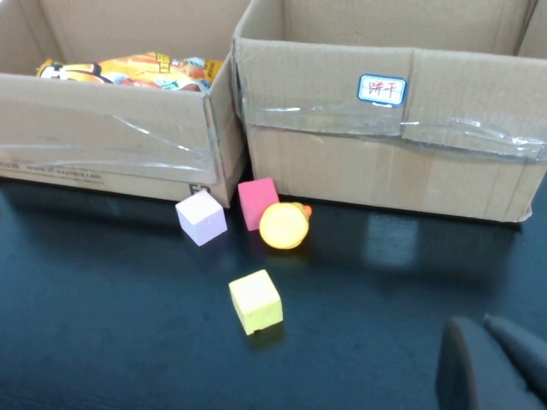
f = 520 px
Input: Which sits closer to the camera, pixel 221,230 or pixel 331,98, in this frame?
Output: pixel 331,98
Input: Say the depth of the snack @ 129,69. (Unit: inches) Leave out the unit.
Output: 23.9
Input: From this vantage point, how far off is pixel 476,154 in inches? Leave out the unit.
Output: 18.3
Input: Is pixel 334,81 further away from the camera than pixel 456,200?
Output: No
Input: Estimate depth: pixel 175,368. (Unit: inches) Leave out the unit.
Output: 17.3
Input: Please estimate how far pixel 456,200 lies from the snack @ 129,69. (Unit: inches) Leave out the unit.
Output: 15.4
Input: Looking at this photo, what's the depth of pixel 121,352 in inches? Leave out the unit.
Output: 17.8
